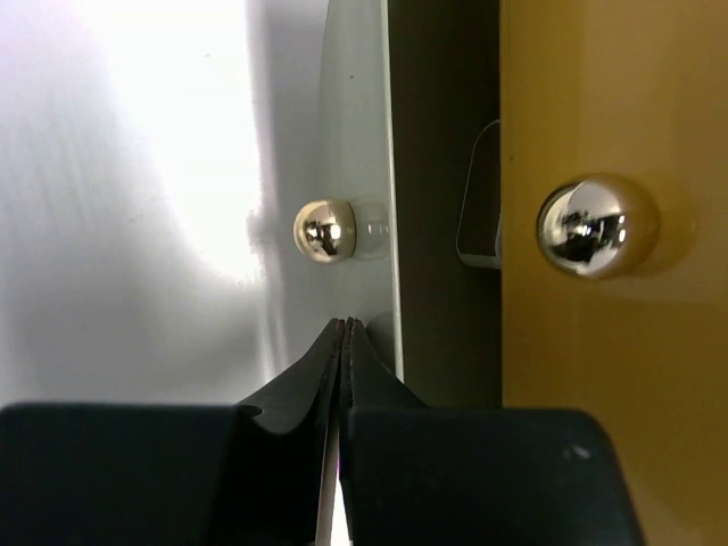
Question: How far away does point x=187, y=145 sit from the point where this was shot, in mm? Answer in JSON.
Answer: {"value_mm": 188}

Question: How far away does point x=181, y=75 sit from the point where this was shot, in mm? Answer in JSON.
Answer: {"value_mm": 184}

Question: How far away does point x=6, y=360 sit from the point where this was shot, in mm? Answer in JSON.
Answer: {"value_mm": 171}

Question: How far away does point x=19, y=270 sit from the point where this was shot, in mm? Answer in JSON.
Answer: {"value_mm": 170}

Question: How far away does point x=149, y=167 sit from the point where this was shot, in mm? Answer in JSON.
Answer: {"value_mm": 183}

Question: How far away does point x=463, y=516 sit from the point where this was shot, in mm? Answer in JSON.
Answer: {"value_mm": 29}

